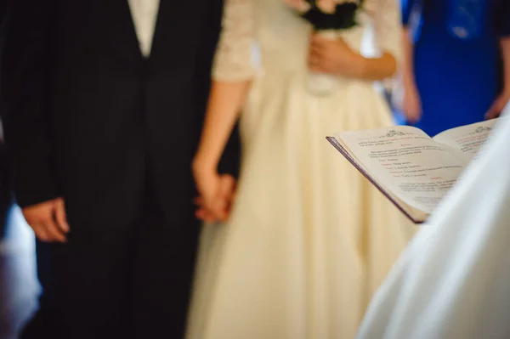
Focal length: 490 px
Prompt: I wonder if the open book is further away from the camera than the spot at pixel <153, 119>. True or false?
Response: False.

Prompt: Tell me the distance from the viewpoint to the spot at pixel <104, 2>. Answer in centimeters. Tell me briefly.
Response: Maybe 98 cm.

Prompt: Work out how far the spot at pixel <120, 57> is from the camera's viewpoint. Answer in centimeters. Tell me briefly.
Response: 101 cm from the camera.

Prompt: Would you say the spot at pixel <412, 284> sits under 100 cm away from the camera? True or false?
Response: True.

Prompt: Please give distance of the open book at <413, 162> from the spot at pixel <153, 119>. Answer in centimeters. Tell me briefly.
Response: approx 58 cm

